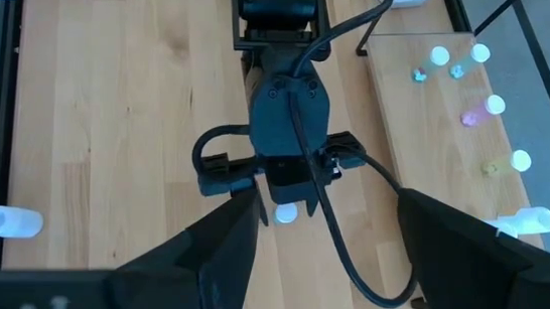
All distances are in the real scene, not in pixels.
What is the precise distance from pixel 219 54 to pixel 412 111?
311mm

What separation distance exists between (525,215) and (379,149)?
8.22 inches

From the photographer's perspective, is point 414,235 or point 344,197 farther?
point 344,197

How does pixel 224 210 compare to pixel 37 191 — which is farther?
pixel 37 191

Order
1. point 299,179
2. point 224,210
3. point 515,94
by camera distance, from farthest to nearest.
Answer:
point 515,94
point 299,179
point 224,210

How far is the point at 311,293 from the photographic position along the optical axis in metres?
0.435

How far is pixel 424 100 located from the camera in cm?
48.6

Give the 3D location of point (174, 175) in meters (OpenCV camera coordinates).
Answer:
(-0.137, 0.029, 0.458)

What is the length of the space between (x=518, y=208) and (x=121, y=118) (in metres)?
0.583

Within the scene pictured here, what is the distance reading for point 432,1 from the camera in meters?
0.600

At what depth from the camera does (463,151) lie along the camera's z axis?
46.8 cm

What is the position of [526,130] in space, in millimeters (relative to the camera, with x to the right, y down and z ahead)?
(1255, -120, 1545)

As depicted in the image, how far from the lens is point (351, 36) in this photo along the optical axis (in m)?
0.557

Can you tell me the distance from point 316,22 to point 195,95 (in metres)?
0.271

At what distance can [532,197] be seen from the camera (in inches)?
56.96

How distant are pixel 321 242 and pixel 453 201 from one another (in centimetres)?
19.4

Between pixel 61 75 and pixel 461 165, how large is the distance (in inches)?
23.42

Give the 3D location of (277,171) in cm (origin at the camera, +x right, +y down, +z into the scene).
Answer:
(0.3, 1.5, 28.7)

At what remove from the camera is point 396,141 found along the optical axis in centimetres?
46.2

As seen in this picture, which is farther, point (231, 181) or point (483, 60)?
point (483, 60)

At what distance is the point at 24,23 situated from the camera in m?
0.498

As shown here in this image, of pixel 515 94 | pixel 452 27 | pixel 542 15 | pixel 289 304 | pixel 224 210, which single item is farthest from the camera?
pixel 542 15

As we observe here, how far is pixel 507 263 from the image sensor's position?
0.059 meters
